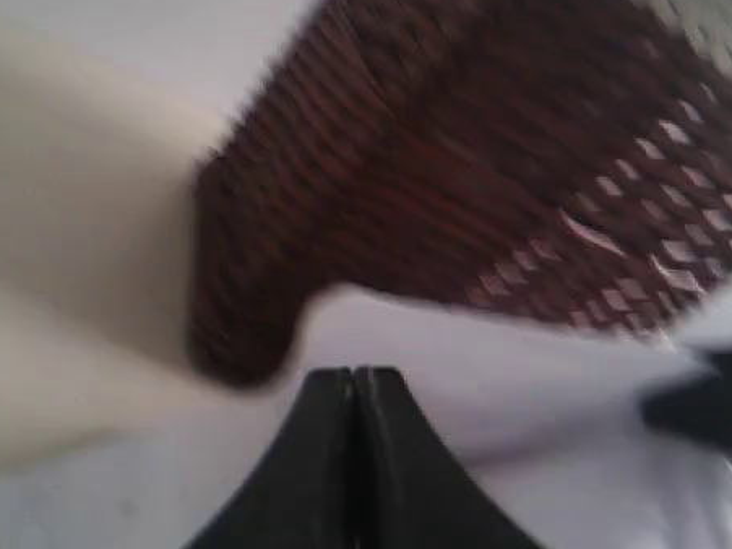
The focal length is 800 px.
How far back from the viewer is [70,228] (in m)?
0.476

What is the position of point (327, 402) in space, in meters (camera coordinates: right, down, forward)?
(-0.005, 0.016, 0.104)

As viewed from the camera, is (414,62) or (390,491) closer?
(390,491)

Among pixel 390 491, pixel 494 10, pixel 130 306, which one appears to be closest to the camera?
pixel 390 491

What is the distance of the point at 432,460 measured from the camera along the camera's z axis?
9.0 cm

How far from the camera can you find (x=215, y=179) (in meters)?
0.556

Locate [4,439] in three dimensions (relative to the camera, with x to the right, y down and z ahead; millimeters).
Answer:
(-155, 70, 348)

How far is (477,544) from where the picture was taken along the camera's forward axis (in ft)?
0.243

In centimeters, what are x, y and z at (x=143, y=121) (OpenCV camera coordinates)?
(-17.4, -12.0, 61.6)

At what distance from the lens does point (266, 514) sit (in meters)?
0.080

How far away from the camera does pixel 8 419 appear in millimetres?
357

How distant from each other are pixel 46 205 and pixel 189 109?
22.8 centimetres

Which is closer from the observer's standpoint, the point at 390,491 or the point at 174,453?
the point at 390,491

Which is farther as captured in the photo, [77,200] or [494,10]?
[77,200]

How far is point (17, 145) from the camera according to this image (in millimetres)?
496

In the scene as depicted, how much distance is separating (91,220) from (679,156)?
339 millimetres

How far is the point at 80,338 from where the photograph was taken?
1.376ft

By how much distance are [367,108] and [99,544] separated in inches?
9.15

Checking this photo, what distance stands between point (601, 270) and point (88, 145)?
0.349 m

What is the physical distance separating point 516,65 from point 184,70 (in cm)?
39.8

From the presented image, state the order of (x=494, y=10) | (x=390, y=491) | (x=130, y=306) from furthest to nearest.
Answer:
1. (x=130, y=306)
2. (x=494, y=10)
3. (x=390, y=491)

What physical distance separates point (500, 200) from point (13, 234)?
26.6cm

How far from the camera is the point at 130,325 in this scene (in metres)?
0.453
